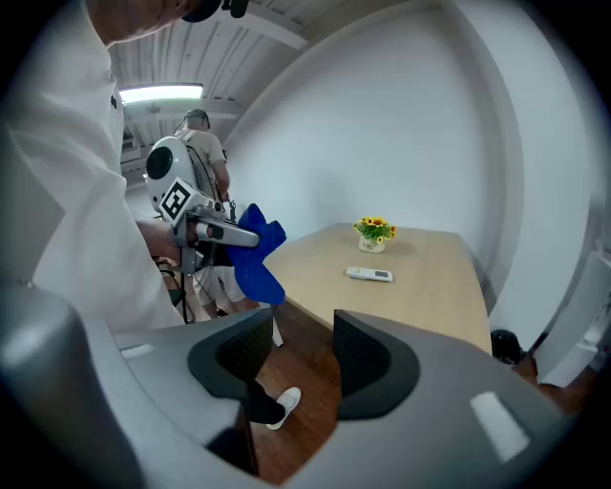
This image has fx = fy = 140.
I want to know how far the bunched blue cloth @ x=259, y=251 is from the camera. 227 mm
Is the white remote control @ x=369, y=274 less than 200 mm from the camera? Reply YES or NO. NO
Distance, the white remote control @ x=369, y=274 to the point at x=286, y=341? 874 mm
